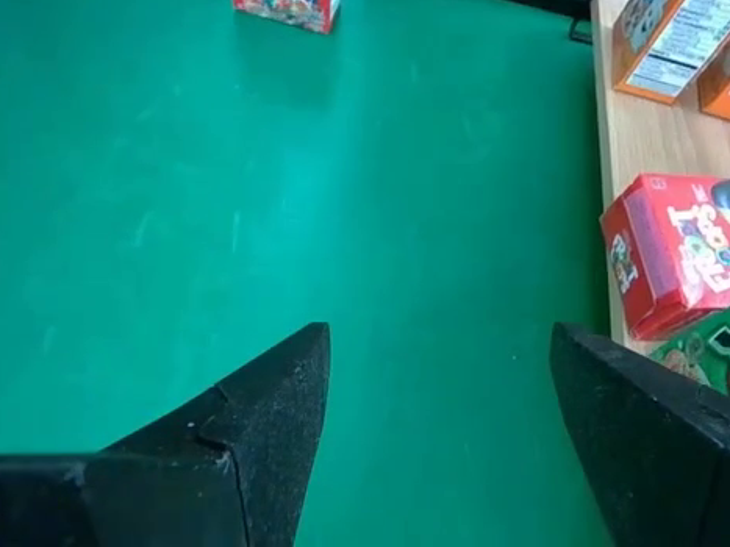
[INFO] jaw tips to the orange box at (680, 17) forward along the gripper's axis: 22.2cm.
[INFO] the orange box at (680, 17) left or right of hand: Right.
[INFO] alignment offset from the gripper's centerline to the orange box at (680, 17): 14.6cm right, then 8.5cm up.
